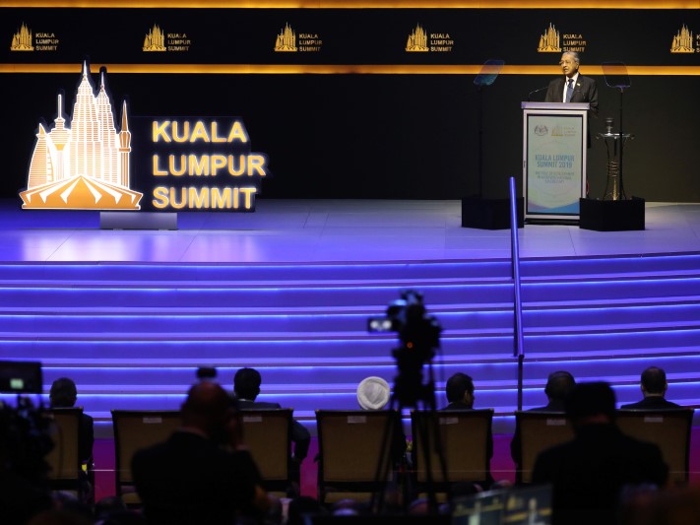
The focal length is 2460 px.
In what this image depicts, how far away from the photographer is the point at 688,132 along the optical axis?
96.0ft

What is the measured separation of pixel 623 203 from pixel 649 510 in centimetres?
1862

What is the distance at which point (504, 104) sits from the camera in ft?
96.5

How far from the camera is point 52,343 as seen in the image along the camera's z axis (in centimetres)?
1776

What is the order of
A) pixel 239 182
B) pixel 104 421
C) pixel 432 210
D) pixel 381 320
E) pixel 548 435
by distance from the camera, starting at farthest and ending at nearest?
pixel 432 210, pixel 239 182, pixel 104 421, pixel 548 435, pixel 381 320

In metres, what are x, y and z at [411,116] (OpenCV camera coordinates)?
(0.74, -1.76, 29.70)

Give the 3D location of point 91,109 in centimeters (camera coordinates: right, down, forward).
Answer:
(-249, -147, 2364)

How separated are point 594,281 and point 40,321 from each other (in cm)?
432

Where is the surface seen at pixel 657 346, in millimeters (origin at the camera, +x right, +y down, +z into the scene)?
(2264, 617, 18097)

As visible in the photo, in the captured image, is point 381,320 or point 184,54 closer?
point 381,320

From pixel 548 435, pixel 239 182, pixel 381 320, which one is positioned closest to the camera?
pixel 381 320

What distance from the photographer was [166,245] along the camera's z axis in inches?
860

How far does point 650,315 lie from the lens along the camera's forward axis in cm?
1857

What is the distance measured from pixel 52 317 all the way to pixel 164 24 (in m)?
11.4

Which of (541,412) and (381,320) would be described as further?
(541,412)

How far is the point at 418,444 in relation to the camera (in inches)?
467

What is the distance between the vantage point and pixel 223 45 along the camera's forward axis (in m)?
29.2

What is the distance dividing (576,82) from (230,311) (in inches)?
268

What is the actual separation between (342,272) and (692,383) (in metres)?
3.25

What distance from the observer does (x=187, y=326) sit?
18.1 m

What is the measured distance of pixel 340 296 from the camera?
18.7 m

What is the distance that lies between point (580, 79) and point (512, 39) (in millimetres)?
4987

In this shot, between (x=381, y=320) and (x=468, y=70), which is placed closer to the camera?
(x=381, y=320)
